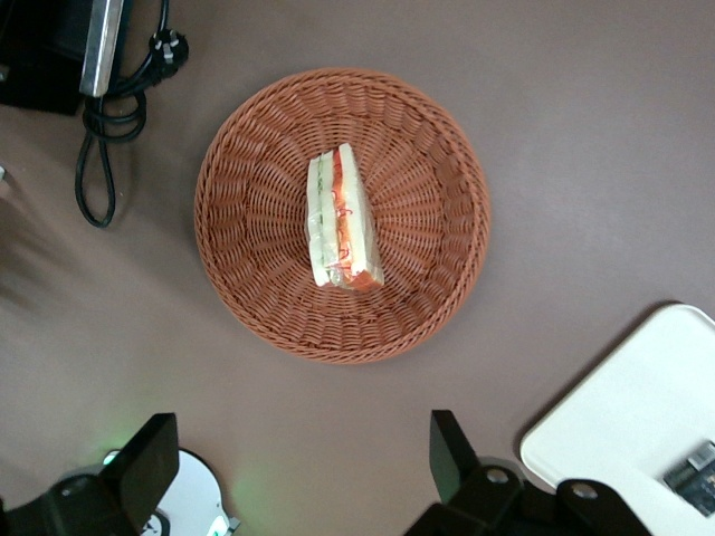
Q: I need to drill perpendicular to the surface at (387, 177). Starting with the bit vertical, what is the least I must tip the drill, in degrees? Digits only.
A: 12
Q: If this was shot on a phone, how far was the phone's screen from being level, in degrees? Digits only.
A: 15
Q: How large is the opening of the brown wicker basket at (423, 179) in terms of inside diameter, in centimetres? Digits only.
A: 27
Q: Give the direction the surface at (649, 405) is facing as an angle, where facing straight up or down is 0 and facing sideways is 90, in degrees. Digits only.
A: 1
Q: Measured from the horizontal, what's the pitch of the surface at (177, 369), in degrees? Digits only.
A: 0
